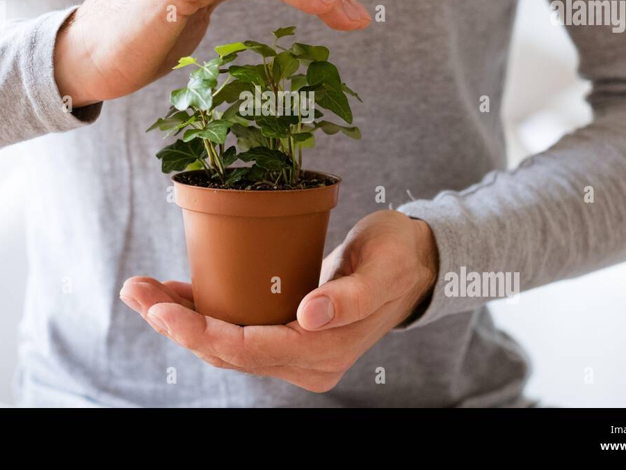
The actual length of the pot rim is close to 3.7 in.
Measured across, the terracotta plant pot near column 254, row 248 comes to 3.4 in.
The longest measurement of the potted plant near column 254, row 173 is around 6.3 in.
The real width of the potted plant near column 254, row 173 is roughly 3.8 in.
